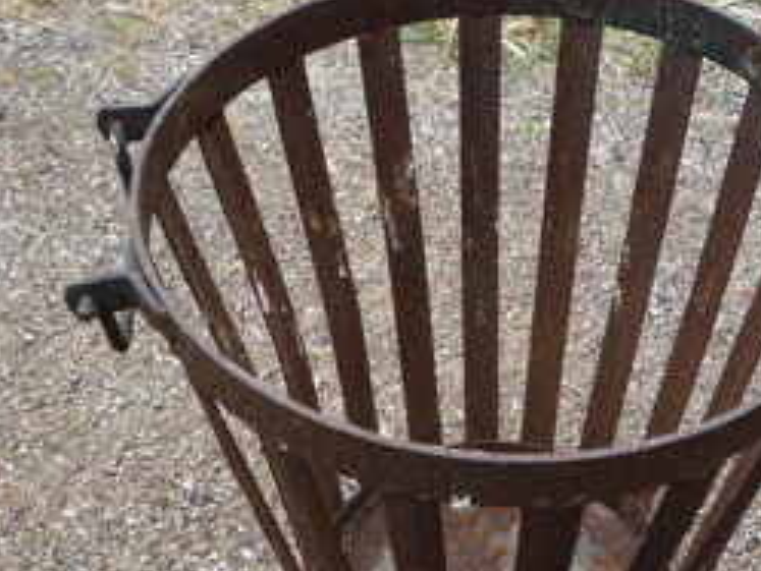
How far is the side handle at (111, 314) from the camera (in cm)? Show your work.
Endpoints: (117, 271), (118, 352)
Real span ≈ 4.9 cm
Span in pixels = √((118 - 117)² + (352 - 271)²) = 81 px
Focal length ≈ 1270 px
Distance = focal length × real span / span in pixels = 1270 × 4.9 / 81 = 76.8 cm
